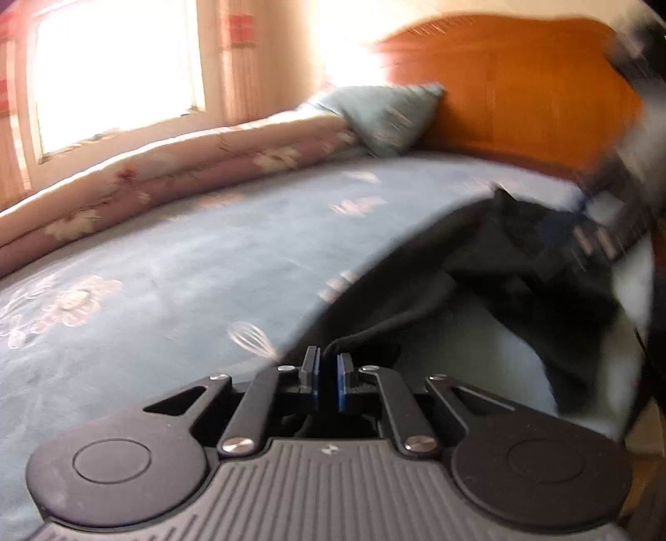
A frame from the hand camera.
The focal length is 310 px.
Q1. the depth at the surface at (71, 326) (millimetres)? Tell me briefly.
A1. It's 311 mm away.

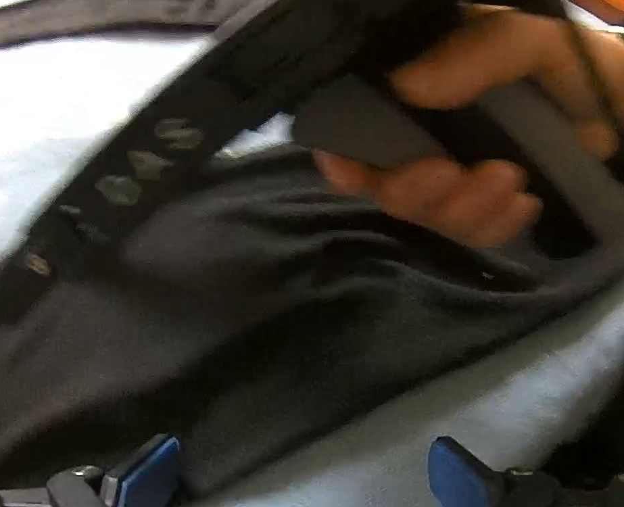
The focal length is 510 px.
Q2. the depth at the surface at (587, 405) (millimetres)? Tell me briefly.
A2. It's 203 mm away.

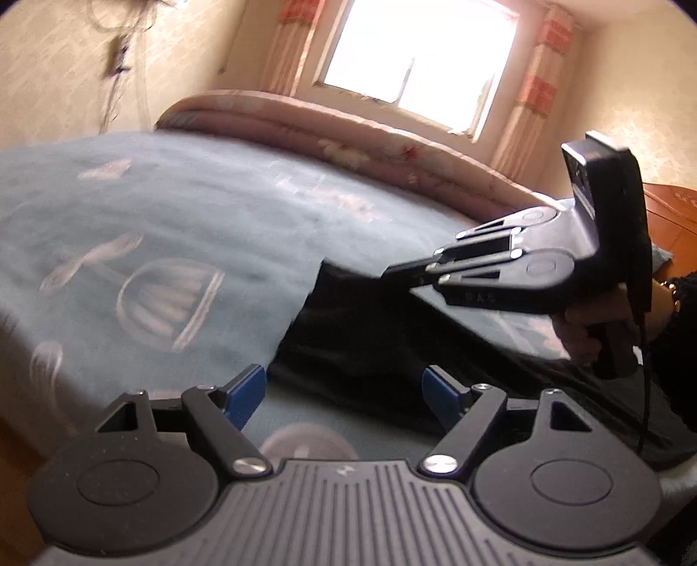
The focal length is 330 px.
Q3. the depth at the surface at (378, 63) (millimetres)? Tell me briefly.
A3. It's 2226 mm away.

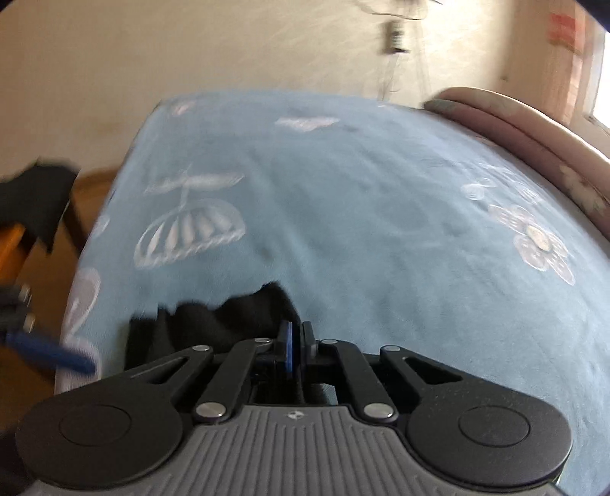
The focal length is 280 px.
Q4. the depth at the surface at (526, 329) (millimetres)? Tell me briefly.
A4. It's 192 mm away.

